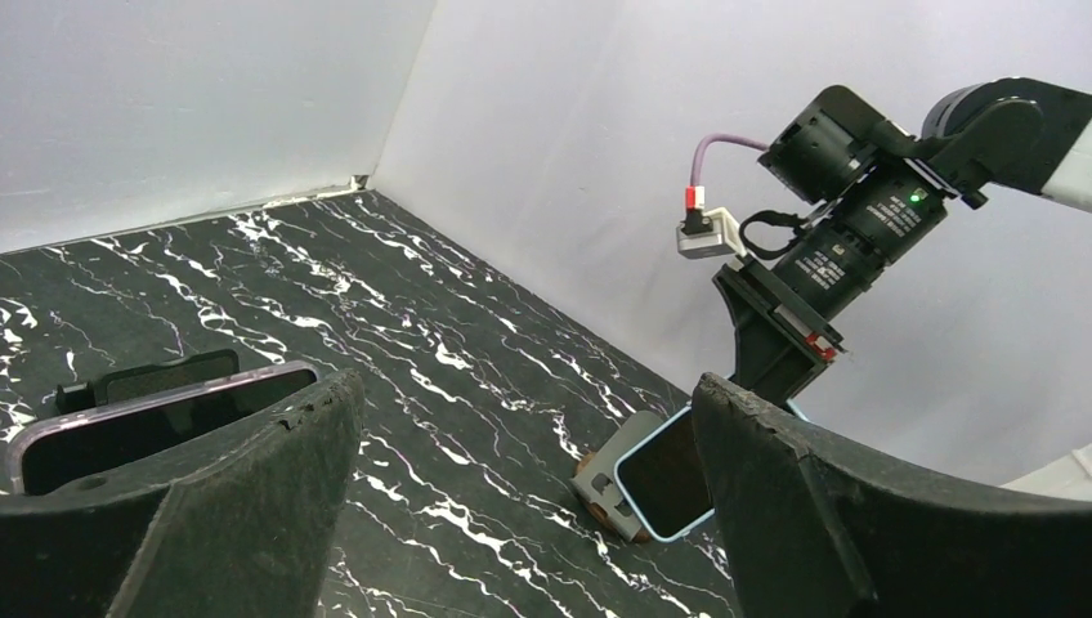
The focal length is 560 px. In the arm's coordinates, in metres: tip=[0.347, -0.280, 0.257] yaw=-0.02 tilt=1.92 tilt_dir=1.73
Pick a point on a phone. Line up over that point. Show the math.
Phone: pixel (657, 470)
Going straight down, the gripper lands: below the image
Gap right in the image ≈ 0.187 m
Gap up in the image ≈ 0.208 m
Image right, in the arm's axes = (cos(yaw), sin(yaw)) = (cos(-0.02), sin(-0.02)) = (1.000, -0.020)
Image up, in the arm's axes = (-sin(yaw), cos(yaw)) = (0.020, 1.000)
Move = gap right * image right + gap up * image up = 0.187 * (1.000, -0.020) + 0.208 * (0.020, 1.000) = (0.191, 0.204) m
Target = tip + move = (0.347, -0.280) + (0.191, 0.204) = (0.538, -0.076) m
Length of the move = sqrt(0.191^2 + 0.204^2) = 0.279 m
Lined up to begin with (within 0.02 m)? 0.279 >= 0.02, so no
